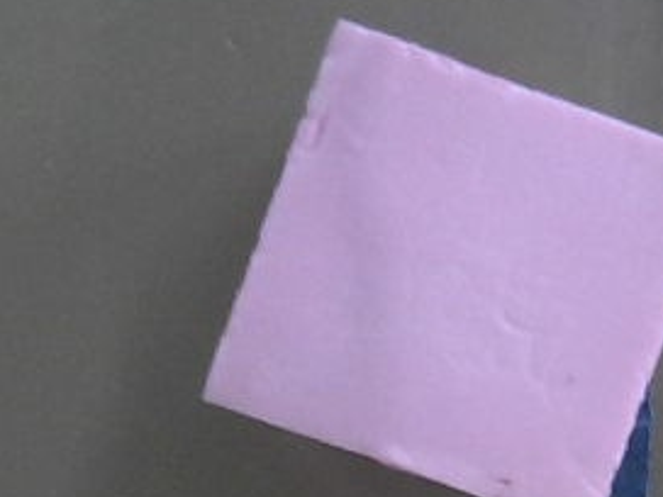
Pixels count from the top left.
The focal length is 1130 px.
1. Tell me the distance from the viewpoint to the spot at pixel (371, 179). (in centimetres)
About 17 centimetres.
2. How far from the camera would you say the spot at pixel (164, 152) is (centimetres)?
About 23 centimetres.
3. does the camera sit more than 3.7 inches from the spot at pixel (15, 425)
Yep.
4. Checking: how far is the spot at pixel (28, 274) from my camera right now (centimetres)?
About 23 centimetres.
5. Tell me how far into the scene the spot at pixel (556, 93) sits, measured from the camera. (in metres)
About 0.23 metres.
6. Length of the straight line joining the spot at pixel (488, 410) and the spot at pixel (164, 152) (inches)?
About 4 inches.
